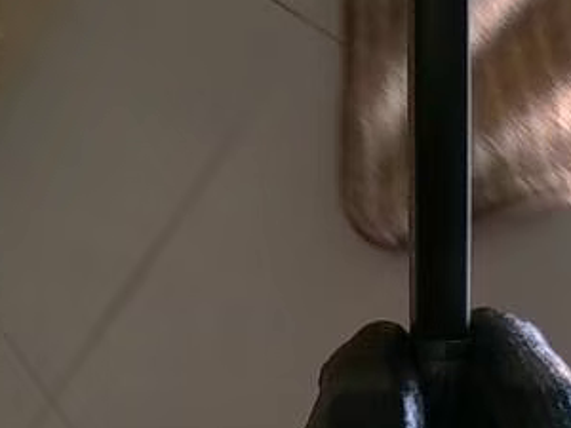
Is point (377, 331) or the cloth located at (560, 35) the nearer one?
Point (377, 331)
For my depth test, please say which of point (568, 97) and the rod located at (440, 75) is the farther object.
Point (568, 97)
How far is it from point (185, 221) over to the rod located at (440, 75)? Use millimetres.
About 327 millimetres
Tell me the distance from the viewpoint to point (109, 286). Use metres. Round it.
About 0.43 metres
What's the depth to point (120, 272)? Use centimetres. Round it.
About 43 centimetres
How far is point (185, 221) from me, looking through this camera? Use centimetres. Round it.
About 41 centimetres
